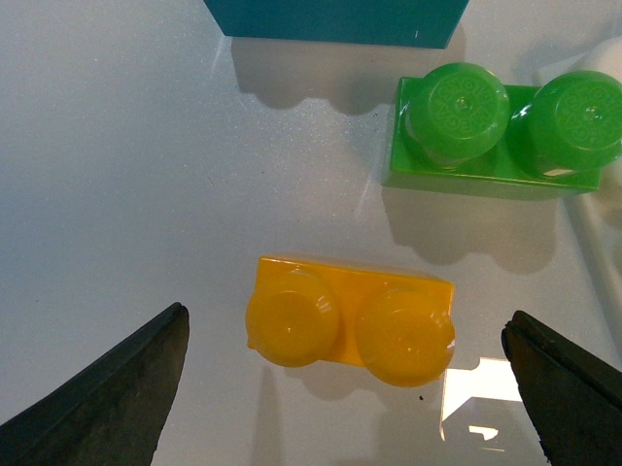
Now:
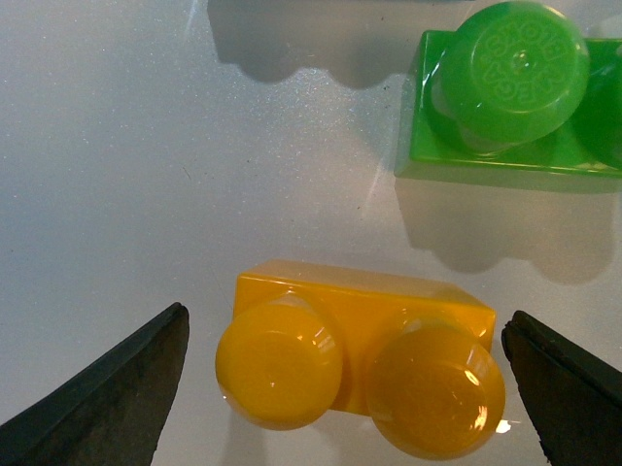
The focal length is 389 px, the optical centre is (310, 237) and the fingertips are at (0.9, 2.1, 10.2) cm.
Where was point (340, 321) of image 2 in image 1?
[337, 292]
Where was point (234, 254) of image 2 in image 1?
[250, 248]
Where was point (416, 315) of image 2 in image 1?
[395, 287]
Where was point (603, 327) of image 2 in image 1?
[549, 308]
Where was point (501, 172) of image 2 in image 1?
[459, 182]
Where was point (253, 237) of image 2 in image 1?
[266, 234]
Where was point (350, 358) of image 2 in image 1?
[344, 319]
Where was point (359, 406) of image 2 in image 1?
[352, 356]
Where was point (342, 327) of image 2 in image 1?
[338, 296]
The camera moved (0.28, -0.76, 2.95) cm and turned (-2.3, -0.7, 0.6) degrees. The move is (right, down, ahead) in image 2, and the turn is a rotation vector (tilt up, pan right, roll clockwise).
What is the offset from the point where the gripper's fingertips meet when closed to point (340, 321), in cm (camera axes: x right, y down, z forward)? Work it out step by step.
In image 1: (337, 292)
Lens distortion: small
Corrected for the turn = (337, 292) rotated by (2.3, 0.7, -0.6) degrees = (342, 276)
Parallax in y = 276 − 321 = -45 px
Pixels from centre = 276 − 237 = 39 px
Depth = (focal length × move down − pixels from centre × move ahead) ÷ parallax = (389 × (-0.76) − 39 × 2.95) ÷ (-45) = (-295.64 − 115.05) ÷ (-45) = -410.69 ÷ (-45) = 9.1 cm
Right of the camera = (x − centre x) × depth ÷ focal length = (340 − 310) × 9.1 ÷ 389 = 0.7 cm
Down from the camera = (y − centre y) × depth ÷ focal length = (321 − 237) × 9.1 ÷ 389 = 2.0 cm
Offset = (right, down, depth) − fingertips = (0.7, 2.0, 9.1) − (0.9, 2.1, 10.2) = (-0.2, -0.1, -1.1) cm
Is that point where the fingertips would close? yes
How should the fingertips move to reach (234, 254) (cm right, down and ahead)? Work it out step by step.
In image 1: (250, 248)
Lens distortion: small
Corrected for the turn = (250, 248) rotated by (2.3, 0.7, -0.6) degrees = (255, 233)
Parallax in x = 255 − 234 = 21 px
Pixels from centre = 255 − 310 = -55 px
Depth = (focal length × move right − pixels from centre × move ahead) ÷ parallax = (389 × 0.28 − (-55) × 2.95) ÷ 21 = (108.92 − (-162.25)) ÷ 21 = 271.17 ÷ 21 = 12.9 cm
Right of the camera = (x − centre x) × depth ÷ focal length = (234 − 310) × 12.9 ÷ 389 = -2.5 cm
Down from the camera = (y − centre y) × depth ÷ focal length = (254 − 237) × 12.9 ÷ 389 = 0.6 cm
Offset = (right, down, depth) − fingertips = (-2.5, 0.6, 12.9) − (0.9, 2.1, 10.2) = (-3.4, -1.5, 2.7) cm
Is that point where the fingertips would close? no
